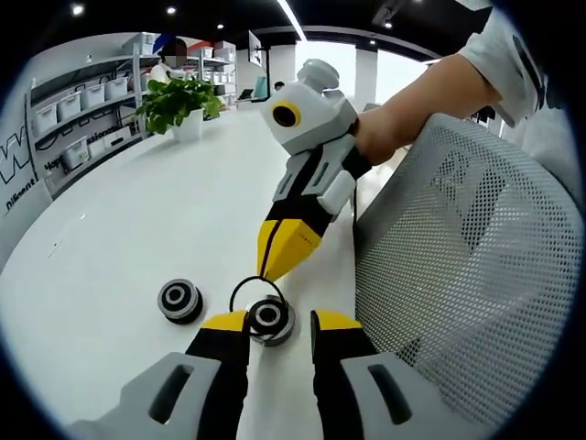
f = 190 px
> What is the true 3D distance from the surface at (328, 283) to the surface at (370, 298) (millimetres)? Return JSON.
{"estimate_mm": 52}
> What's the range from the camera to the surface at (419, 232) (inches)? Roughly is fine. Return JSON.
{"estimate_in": 6}
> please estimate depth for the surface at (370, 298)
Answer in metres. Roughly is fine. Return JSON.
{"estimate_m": 0.18}
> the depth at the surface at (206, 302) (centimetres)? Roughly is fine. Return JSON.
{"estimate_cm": 16}
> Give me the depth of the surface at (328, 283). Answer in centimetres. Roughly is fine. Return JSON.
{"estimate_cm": 18}
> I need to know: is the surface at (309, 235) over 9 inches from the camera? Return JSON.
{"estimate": false}
